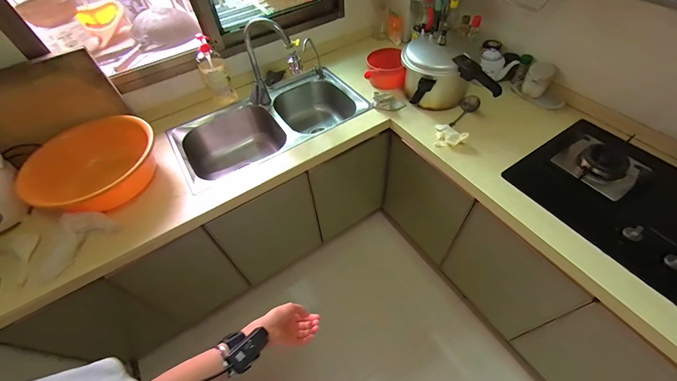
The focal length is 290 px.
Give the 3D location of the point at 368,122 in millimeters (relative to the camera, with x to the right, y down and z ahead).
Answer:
(112, -256, 1106)

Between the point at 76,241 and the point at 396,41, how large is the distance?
4.843ft

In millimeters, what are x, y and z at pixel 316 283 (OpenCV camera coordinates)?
(-145, 610, 1926)

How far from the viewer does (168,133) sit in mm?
1112

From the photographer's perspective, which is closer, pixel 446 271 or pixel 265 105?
pixel 265 105

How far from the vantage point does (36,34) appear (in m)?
1.042

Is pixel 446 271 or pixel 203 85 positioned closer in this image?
pixel 203 85

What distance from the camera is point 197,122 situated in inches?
45.98

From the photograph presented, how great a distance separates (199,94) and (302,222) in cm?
68.8

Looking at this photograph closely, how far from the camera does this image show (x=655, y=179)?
85.8 centimetres

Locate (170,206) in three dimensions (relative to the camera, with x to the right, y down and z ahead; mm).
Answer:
(-525, 50, 916)

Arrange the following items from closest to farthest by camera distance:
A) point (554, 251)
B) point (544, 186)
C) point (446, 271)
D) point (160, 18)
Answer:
point (554, 251), point (544, 186), point (160, 18), point (446, 271)

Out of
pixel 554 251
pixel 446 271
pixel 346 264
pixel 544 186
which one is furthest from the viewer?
pixel 346 264

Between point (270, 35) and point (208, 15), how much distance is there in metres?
0.241

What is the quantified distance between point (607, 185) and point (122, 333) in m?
1.913

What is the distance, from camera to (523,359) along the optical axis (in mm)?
1375

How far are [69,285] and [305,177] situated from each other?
0.758 metres

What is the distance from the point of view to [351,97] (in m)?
1.246

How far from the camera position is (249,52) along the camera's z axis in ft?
3.799

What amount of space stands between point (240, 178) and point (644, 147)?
1.261 meters

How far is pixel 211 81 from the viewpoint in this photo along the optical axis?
116.2cm

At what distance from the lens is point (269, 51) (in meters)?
1.221

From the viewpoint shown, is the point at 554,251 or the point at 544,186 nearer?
the point at 554,251
